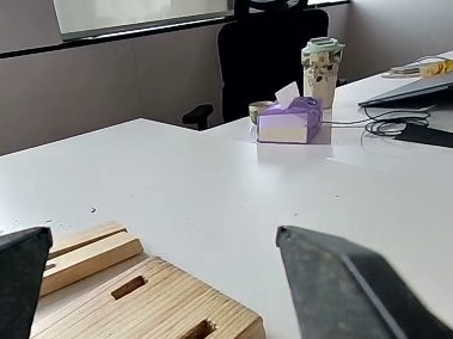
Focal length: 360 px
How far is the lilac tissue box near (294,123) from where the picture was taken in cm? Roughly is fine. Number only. 68
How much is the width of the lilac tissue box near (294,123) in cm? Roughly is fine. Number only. 8
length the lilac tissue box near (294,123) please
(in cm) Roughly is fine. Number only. 12
